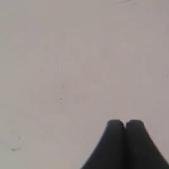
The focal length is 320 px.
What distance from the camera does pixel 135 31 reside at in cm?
43.1

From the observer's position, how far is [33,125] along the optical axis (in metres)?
0.459

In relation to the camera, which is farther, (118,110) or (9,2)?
(9,2)

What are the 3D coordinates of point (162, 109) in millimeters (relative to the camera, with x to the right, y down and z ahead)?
(100, 32, 398)

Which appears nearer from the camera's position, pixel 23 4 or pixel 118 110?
pixel 118 110

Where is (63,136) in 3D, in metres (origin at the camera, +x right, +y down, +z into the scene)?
(-0.027, 0.070, 0.440)

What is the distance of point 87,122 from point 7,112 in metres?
0.122

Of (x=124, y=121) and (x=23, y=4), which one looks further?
(x=23, y=4)

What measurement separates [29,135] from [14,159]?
0.121 feet

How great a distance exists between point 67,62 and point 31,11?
105 millimetres

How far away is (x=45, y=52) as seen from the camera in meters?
0.475

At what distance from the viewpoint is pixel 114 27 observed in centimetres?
44.4

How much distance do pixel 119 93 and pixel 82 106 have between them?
5.5 cm

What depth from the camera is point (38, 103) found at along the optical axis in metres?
0.463

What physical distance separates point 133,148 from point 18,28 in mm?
433

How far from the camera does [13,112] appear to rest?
47.4 cm

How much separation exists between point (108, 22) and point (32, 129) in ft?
0.606

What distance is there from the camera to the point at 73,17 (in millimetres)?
469

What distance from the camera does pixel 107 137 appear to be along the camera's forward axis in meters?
0.100

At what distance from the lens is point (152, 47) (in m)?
0.416

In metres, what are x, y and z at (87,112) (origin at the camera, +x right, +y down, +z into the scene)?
(0.004, 0.037, 0.435)
